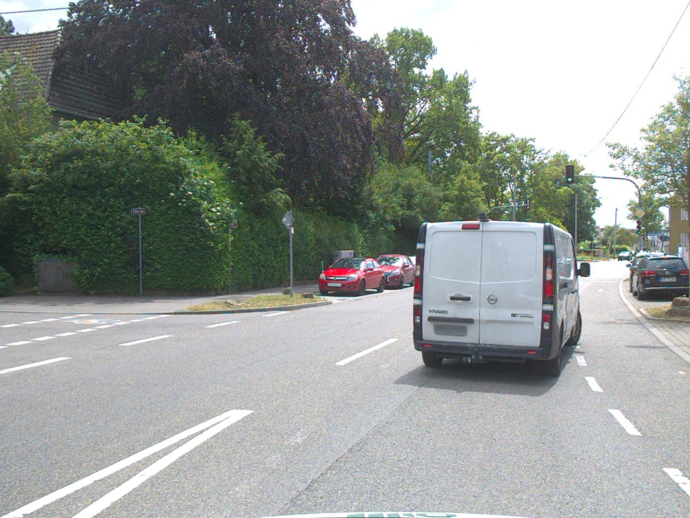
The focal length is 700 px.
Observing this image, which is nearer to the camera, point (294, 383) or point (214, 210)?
point (294, 383)

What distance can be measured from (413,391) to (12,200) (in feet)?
62.4

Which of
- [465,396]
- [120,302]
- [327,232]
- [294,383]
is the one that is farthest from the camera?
[327,232]

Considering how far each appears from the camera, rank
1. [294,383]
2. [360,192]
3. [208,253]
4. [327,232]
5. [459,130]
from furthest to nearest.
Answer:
1. [459,130]
2. [360,192]
3. [327,232]
4. [208,253]
5. [294,383]

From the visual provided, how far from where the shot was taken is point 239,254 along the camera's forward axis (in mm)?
26175

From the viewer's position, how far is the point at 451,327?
8891mm

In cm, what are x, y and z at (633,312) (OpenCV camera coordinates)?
(797, 141, 1900)

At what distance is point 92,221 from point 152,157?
2.79 metres

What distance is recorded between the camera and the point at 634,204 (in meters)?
41.6

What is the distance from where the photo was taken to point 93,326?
628 inches

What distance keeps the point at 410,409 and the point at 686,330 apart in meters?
9.79

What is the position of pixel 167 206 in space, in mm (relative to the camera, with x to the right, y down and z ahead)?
(-6087, -1706, 24003)

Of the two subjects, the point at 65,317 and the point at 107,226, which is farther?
the point at 107,226

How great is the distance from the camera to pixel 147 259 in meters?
23.6

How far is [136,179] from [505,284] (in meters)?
17.7

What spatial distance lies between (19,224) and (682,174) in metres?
20.5

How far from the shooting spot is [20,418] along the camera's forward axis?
694 cm

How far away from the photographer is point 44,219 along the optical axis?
22.6 meters

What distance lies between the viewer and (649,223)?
133ft

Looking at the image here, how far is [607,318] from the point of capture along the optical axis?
17.2m

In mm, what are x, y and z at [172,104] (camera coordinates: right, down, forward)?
(-8421, -7188, 34227)

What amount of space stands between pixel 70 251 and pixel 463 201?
28.5 meters
